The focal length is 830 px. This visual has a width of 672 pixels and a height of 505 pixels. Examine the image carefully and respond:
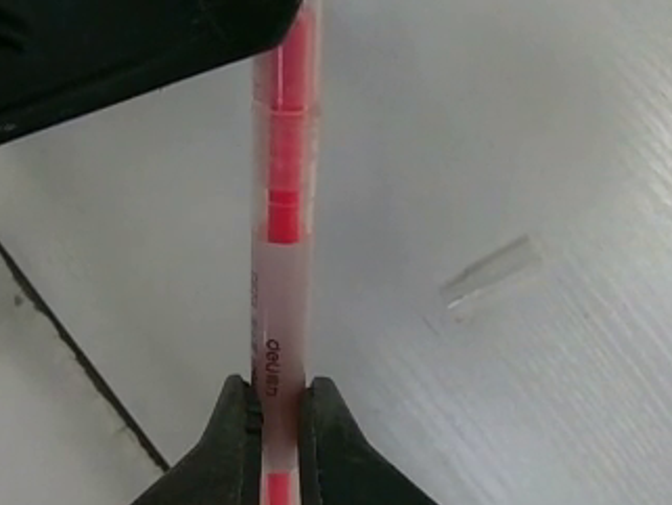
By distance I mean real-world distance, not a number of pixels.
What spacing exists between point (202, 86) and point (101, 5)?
18.9cm

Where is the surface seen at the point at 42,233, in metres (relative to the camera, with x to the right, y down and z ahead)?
(-0.113, -0.007, 0.312)

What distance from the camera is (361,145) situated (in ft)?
0.893

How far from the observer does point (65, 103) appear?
10.1cm

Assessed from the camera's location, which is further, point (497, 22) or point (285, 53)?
point (497, 22)

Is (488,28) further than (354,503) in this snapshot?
Yes

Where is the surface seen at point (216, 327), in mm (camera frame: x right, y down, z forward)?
(-43, 27, 296)

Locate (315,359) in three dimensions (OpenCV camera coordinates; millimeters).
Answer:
(-8, 37, 287)

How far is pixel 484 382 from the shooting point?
0.888 ft

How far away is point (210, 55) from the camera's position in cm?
10.2

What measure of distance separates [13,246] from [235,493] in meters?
0.256

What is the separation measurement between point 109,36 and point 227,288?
197mm

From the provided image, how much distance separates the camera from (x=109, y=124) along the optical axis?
0.297m

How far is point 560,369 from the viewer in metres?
0.263

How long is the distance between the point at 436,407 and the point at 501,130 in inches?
3.66

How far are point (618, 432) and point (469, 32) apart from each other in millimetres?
133

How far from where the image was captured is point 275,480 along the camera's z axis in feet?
0.443

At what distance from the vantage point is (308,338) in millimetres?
287

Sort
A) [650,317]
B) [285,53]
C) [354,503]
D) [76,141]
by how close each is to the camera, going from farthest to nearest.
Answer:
[76,141], [650,317], [285,53], [354,503]

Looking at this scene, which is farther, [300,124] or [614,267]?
[614,267]

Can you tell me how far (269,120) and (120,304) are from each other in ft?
0.657

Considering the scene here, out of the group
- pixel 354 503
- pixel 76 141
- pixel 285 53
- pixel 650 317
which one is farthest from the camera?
pixel 76 141

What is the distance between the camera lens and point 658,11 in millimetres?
242
